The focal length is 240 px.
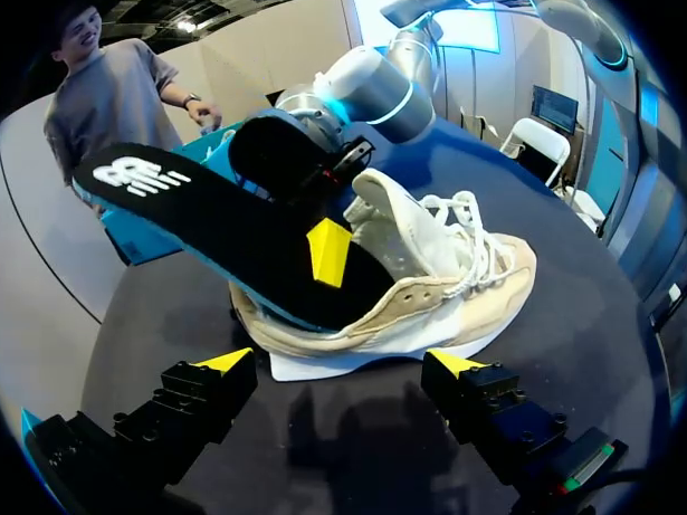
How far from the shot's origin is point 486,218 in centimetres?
31.2

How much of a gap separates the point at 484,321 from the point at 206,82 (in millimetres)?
2849

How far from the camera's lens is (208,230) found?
0.103 meters

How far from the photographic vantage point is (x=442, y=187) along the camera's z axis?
1.268ft

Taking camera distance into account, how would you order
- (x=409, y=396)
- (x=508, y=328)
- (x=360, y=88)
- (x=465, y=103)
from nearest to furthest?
(x=409, y=396)
(x=508, y=328)
(x=360, y=88)
(x=465, y=103)

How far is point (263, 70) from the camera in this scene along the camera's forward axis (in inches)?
65.22

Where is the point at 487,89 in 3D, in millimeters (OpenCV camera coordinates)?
(1352, -1582, 1485)

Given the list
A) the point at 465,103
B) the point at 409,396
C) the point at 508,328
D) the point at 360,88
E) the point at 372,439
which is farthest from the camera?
the point at 465,103

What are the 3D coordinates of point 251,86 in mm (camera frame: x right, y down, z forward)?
(-896, -1701, 1760)

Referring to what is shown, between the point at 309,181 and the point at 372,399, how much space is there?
19.2 centimetres

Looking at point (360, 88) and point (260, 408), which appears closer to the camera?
point (260, 408)

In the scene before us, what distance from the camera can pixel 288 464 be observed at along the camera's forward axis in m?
0.136

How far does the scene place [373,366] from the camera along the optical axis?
0.637 feet

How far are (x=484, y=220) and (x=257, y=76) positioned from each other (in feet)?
8.002

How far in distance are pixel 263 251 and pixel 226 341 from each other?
0.168 meters

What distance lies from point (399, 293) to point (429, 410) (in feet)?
0.377

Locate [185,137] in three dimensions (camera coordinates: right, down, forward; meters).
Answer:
(-1.602, -1.238, 1.795)

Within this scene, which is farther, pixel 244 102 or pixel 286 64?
pixel 244 102

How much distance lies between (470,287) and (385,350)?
0.077 metres

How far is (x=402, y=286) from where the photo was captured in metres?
0.132

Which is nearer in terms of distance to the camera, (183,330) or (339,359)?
(339,359)

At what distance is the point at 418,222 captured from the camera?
5.51 inches

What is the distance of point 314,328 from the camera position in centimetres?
13.7
